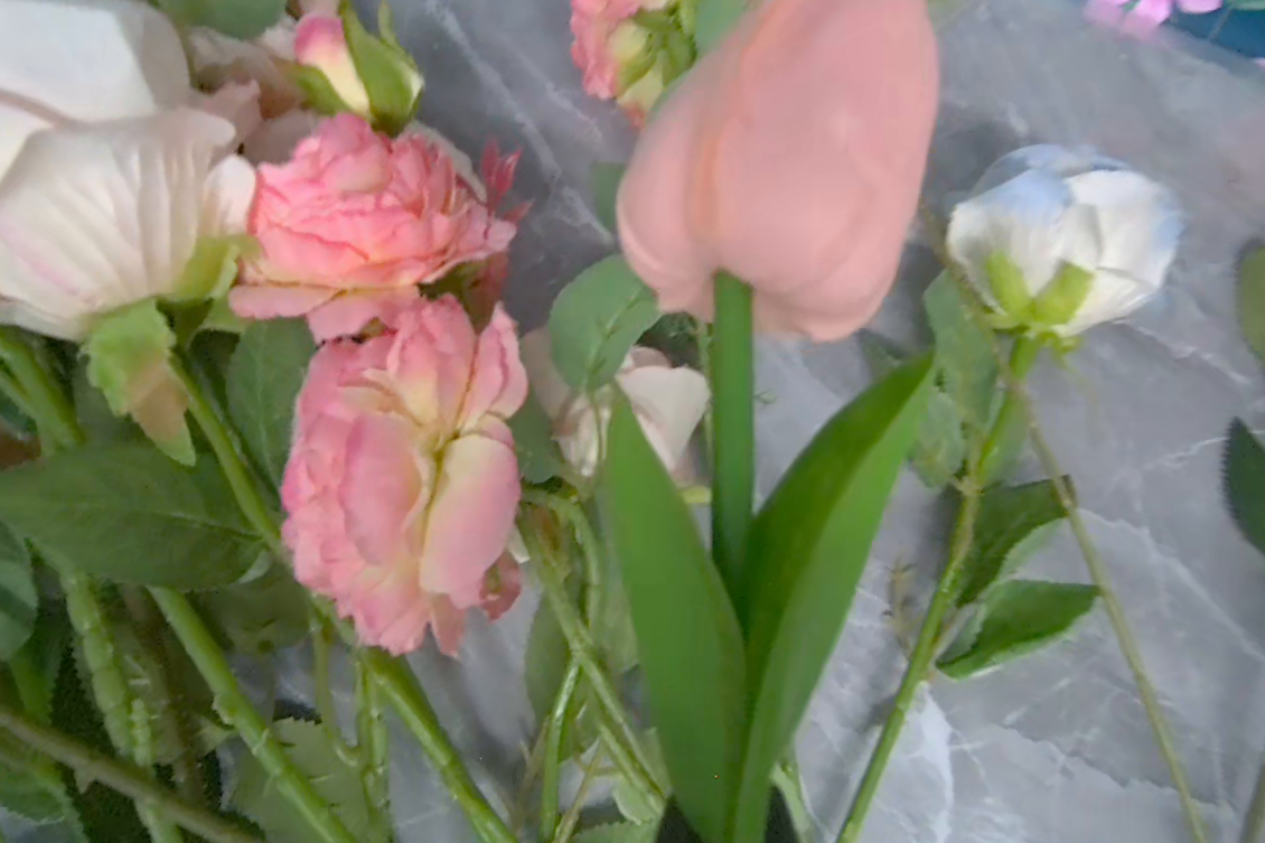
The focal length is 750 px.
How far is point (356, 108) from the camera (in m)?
0.203
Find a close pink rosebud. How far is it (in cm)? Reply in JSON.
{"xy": [376, 211], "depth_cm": 17.1}
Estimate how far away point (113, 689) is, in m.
0.166
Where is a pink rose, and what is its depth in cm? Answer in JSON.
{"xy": [399, 481], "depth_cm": 15.7}
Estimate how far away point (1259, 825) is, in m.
0.241
